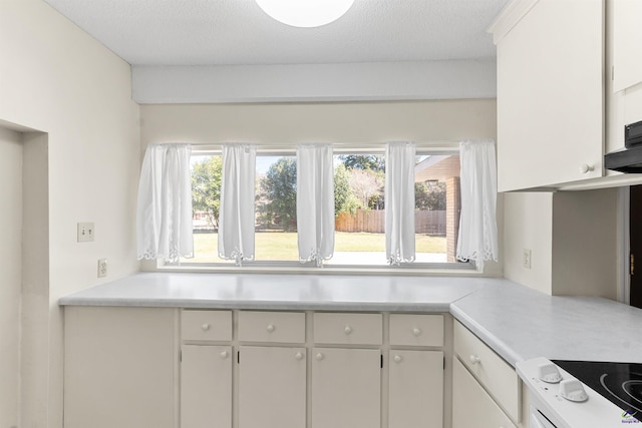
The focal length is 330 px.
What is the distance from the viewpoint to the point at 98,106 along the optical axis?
2072mm

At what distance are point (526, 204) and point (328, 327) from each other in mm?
1435

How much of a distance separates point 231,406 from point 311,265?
1.06 m

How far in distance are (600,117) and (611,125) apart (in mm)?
41

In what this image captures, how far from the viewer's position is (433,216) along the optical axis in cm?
249

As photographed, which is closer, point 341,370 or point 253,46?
point 341,370

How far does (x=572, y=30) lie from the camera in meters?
1.21

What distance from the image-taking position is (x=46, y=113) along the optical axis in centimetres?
171

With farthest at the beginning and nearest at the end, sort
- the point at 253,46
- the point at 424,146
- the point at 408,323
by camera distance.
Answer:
1. the point at 424,146
2. the point at 253,46
3. the point at 408,323

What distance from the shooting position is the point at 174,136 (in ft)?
8.09

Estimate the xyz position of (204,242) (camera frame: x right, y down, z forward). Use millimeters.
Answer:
(-910, 219, 2596)

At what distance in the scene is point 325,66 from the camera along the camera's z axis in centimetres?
229

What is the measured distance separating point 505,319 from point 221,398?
143 centimetres

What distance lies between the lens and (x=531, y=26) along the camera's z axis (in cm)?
145

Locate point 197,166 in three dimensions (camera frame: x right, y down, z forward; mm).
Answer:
(-955, -363, 2570)

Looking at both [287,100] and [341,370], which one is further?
[287,100]

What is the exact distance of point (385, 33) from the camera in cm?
191

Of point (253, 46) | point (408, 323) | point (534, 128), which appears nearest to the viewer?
point (534, 128)

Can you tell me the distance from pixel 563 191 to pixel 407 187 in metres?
0.88

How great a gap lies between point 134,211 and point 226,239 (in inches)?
28.3

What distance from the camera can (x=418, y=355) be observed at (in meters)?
1.68

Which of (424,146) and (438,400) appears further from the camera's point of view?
(424,146)

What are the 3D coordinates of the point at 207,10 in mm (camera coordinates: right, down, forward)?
(-580, -1037, 1698)
